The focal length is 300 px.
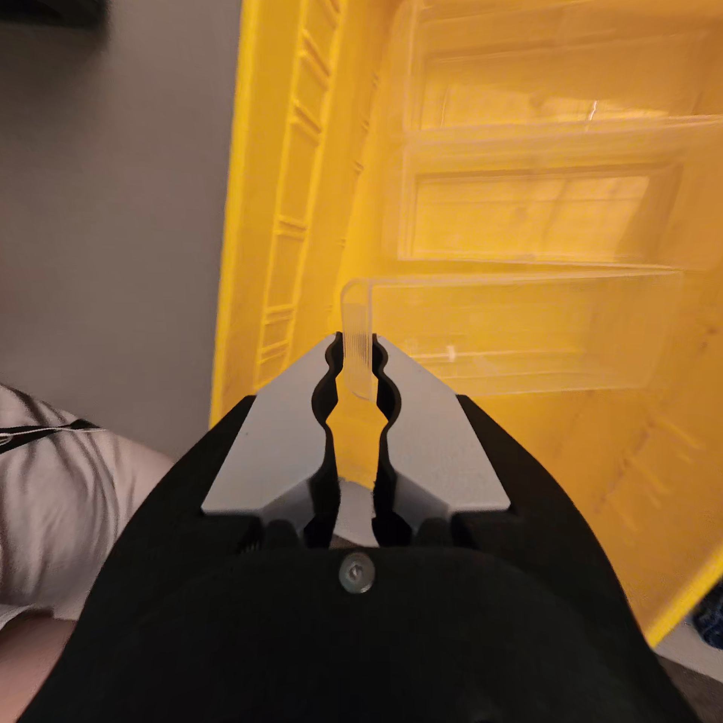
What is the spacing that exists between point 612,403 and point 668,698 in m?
0.164

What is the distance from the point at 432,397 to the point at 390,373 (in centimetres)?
1.8

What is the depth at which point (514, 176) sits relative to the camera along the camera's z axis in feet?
0.576

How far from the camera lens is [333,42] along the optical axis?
143mm

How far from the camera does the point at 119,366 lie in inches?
12.50

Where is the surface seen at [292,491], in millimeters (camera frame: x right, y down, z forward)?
(-15, 29, 67)

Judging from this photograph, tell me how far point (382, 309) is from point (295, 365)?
70 mm

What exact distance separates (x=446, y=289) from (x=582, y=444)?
0.128 m

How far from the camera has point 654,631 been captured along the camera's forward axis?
0.392 feet

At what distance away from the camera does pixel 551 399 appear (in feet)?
0.661

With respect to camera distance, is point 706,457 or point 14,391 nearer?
point 706,457

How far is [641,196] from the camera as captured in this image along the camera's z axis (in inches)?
6.36

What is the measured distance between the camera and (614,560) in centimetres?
14.4

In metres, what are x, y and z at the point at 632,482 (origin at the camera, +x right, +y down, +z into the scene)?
(0.129, 0.058, 0.145)

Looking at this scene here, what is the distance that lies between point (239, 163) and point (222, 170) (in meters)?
0.138

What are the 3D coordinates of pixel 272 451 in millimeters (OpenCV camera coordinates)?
(-22, 23, 77)

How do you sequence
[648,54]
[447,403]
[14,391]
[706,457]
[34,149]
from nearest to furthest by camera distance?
1. [447,403]
2. [706,457]
3. [648,54]
4. [34,149]
5. [14,391]

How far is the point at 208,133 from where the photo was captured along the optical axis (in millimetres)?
224

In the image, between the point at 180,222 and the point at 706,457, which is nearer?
the point at 706,457

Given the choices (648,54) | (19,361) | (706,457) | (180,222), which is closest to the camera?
(706,457)

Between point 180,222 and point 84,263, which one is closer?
point 180,222

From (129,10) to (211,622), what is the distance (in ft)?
1.194

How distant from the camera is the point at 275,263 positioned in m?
0.156
